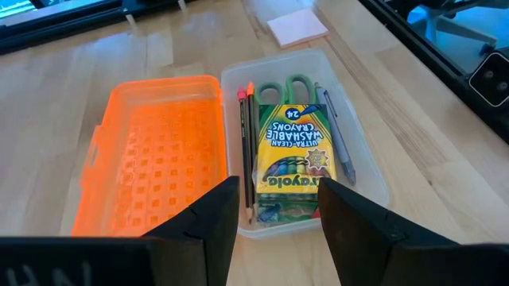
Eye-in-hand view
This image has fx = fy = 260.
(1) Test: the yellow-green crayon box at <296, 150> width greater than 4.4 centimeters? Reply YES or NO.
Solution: YES.
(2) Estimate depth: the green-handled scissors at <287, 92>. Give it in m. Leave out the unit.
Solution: 0.325
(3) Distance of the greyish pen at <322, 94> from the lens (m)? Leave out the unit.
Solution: 0.313
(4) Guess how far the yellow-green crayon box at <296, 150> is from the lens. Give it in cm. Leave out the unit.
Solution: 24.1
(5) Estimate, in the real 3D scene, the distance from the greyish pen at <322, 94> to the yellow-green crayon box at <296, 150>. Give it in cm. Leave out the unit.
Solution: 10.7
